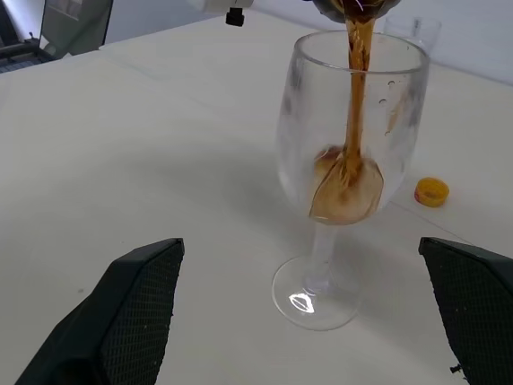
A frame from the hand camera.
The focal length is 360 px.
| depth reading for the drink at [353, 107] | 14 cm |
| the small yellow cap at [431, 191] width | 3 cm |
